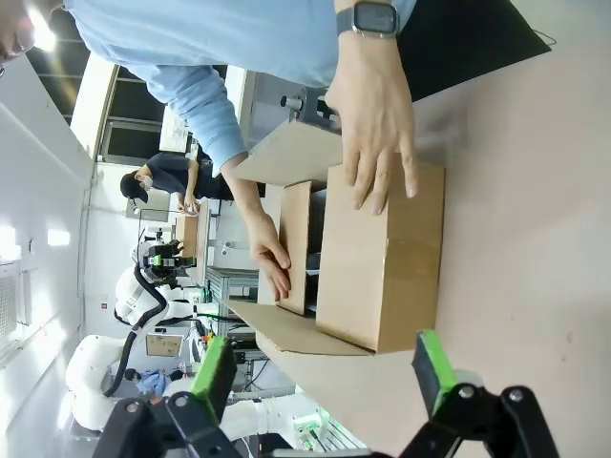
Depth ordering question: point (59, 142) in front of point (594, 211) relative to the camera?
No.
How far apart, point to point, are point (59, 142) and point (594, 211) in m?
Around 4.399 m.
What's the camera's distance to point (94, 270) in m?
Around 4.966 m.
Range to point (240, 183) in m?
Around 0.629 m.
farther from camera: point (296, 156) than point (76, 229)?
No.
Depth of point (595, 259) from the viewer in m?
Around 0.244 m.
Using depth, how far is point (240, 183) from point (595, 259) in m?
Around 0.567 m.
